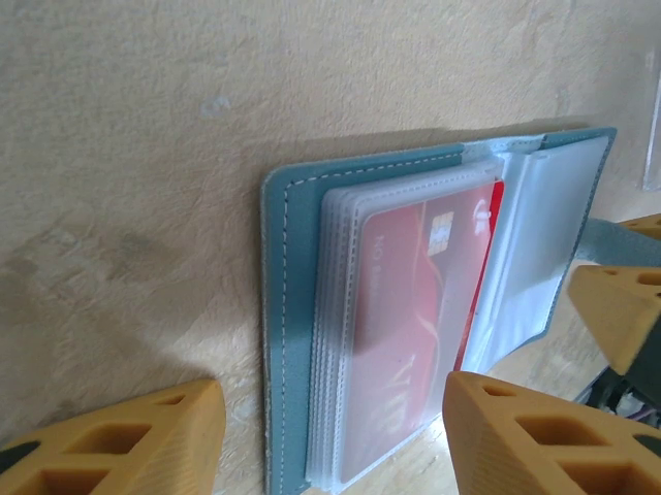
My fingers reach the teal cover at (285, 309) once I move 1 cm left, 2 cm up and 1 cm forward.
